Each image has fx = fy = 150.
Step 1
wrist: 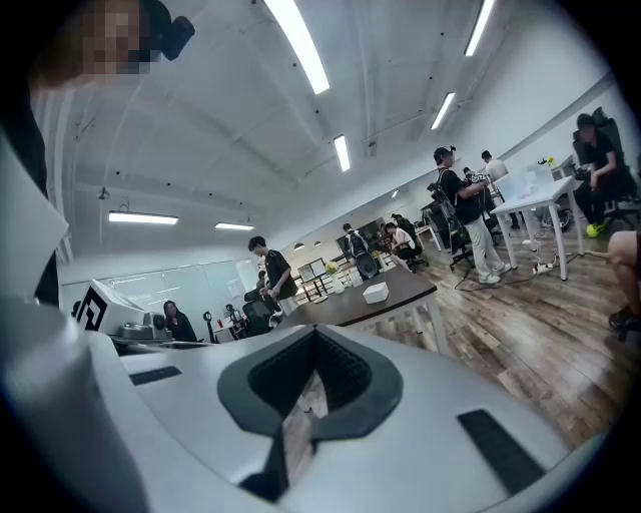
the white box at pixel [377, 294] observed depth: 0.84 meters
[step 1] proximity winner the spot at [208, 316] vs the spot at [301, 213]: the spot at [208, 316]
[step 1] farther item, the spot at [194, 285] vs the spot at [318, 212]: the spot at [318, 212]
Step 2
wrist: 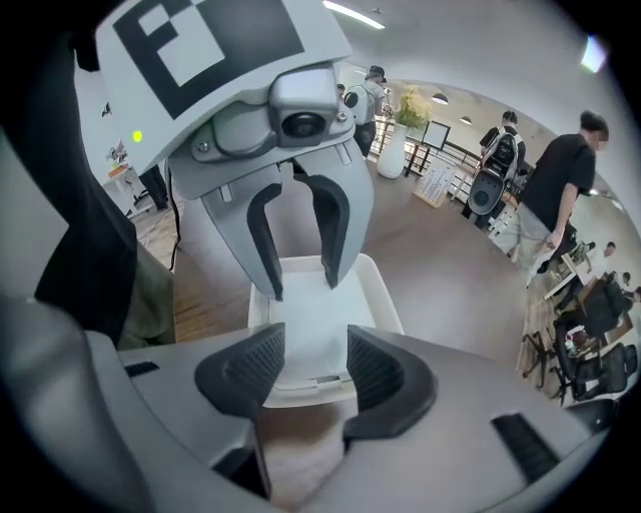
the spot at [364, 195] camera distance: 0.11 meters
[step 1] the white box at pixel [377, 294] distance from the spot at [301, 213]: 4.32 meters
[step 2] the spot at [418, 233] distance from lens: 0.32 meters
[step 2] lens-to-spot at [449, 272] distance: 0.25 meters
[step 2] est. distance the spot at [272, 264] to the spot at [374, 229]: 0.25 meters
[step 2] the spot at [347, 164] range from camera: 0.10 meters
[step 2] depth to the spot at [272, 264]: 0.12 meters
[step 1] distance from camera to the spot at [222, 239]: 4.45 meters
